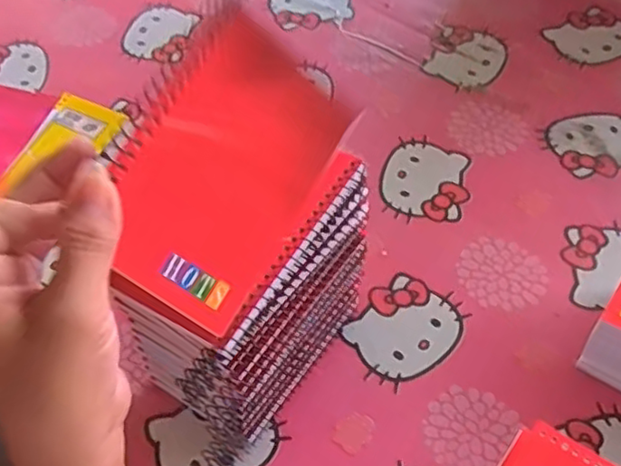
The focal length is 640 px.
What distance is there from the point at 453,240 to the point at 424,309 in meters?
0.068

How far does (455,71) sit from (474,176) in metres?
0.131

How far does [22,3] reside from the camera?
720 millimetres

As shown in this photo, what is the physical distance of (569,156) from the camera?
21.47 inches

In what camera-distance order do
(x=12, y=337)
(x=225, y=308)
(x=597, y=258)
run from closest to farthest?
(x=12, y=337) → (x=225, y=308) → (x=597, y=258)

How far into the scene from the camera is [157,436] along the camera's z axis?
1.358 ft

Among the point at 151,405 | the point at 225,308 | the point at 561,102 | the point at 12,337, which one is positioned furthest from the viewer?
the point at 561,102

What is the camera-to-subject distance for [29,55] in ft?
2.195

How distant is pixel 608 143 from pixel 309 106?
0.343 metres

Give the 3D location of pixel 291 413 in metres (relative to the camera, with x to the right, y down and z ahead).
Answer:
(-0.013, 0.123, 0.420)

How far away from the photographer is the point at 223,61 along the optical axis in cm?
30.1

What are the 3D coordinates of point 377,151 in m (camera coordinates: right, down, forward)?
(0.058, -0.066, 0.561)

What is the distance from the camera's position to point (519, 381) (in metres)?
0.425

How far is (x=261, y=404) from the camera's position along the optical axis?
1.298 ft

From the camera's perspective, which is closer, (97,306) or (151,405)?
(97,306)

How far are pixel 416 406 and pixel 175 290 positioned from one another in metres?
0.210

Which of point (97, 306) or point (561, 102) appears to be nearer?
point (97, 306)

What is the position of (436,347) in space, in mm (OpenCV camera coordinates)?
(90, 83, 445)

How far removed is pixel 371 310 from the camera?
0.467m

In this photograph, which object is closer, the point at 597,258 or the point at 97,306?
the point at 97,306

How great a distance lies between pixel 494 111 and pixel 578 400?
0.902 ft

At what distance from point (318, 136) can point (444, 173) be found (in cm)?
24.7

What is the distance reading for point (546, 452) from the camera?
31.8cm
